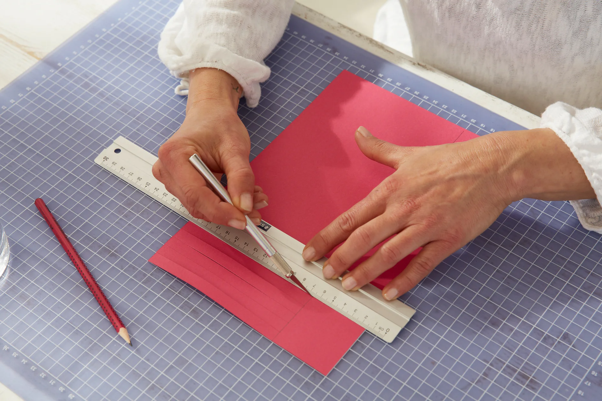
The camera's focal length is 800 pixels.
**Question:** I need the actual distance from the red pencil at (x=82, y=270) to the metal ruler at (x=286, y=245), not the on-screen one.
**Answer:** 174 millimetres

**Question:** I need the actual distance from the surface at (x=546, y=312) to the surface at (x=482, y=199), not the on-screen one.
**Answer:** 108 millimetres

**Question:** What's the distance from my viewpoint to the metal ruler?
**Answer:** 694 millimetres

